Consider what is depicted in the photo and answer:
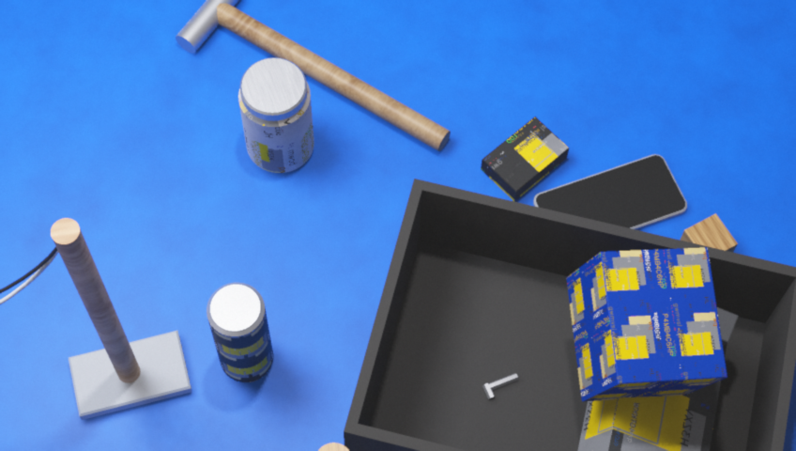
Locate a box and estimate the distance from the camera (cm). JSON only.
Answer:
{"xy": [646, 324], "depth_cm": 124.6}

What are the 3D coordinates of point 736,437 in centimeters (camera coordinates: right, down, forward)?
(32.8, 20.5, 139.8)

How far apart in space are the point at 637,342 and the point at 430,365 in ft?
0.842

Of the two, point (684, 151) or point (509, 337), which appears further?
point (684, 151)

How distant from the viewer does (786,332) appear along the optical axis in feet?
4.361

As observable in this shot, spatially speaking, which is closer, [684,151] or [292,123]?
[292,123]

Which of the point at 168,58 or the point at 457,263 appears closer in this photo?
the point at 457,263

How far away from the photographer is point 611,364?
1240mm

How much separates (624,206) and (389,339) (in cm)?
29.3

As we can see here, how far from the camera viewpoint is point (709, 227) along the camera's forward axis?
1.454 meters

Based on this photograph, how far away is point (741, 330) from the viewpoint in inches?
56.91

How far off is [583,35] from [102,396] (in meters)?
0.651

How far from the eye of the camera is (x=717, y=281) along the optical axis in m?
1.392

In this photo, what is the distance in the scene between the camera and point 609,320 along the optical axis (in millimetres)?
1241

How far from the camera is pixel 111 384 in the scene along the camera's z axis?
139.8 cm

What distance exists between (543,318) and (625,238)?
0.453 feet

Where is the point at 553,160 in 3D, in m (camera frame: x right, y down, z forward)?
(0.162, -0.068, 1.501)

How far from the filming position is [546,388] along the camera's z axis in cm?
141.6

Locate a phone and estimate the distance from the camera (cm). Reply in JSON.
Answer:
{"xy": [620, 194], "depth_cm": 150.3}
